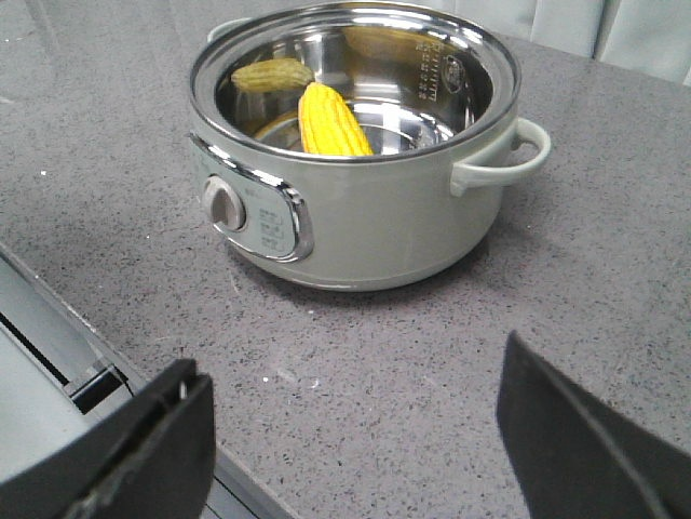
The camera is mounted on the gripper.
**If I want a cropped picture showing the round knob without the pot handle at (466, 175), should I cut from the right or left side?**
Right.

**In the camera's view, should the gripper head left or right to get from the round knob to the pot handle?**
Right.

